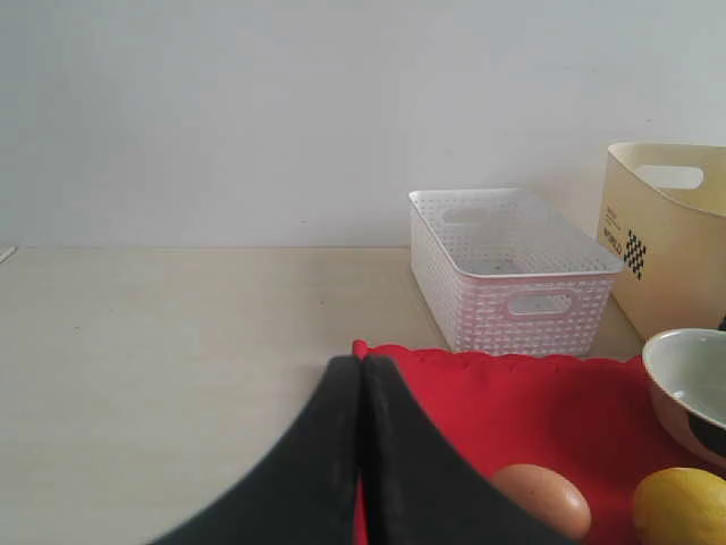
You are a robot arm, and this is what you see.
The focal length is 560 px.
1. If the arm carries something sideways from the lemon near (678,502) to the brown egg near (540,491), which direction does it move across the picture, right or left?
left
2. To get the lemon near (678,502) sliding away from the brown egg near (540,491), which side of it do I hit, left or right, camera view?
left
